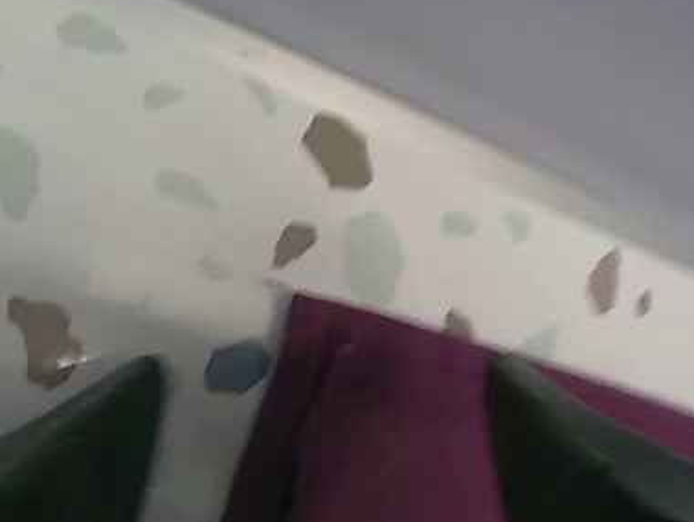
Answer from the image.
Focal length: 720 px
**Question:** How far off is pixel <520, 471> from whoever took this picture?
A) 9.9 inches
B) 4.7 inches
C) 21.0 inches
**Answer:** B

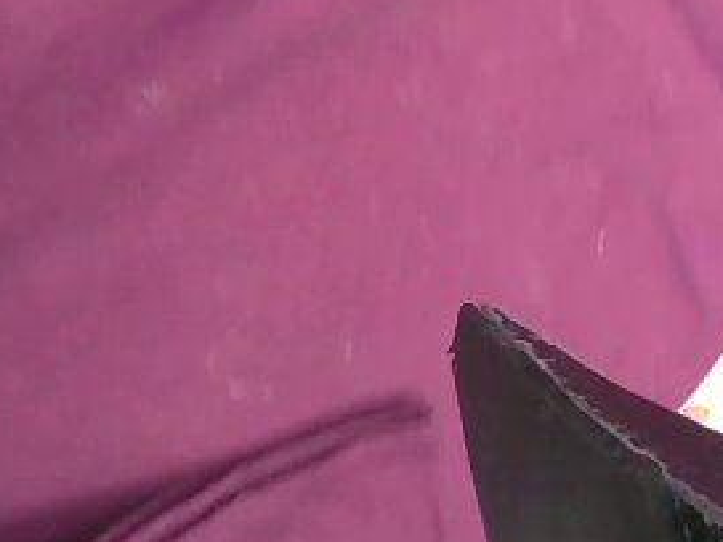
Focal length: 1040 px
**Question:** How far off is pixel <439, 19> from whoever took this picture?
A) 3.0 inches
B) 7.1 inches
C) 4.6 inches
D) 11.0 inches
**Answer:** D

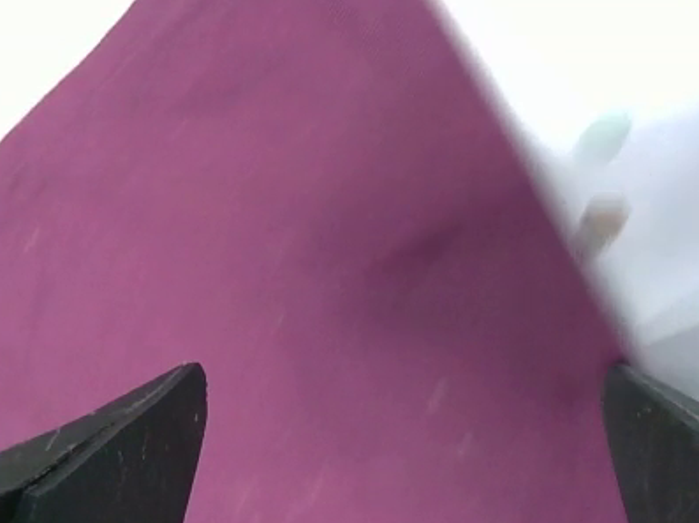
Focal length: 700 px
**Question:** How far off is pixel <345, 94> from whoever took this picture?
A) 2.8 inches
B) 6.2 inches
**Answer:** B

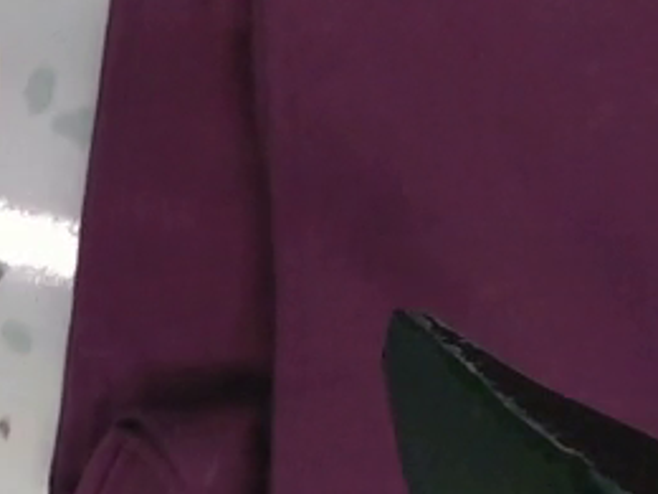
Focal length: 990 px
**Question:** How far off is pixel <585, 36> from whoever took this picture?
A) 9.0 inches
B) 4.9 inches
**Answer:** A

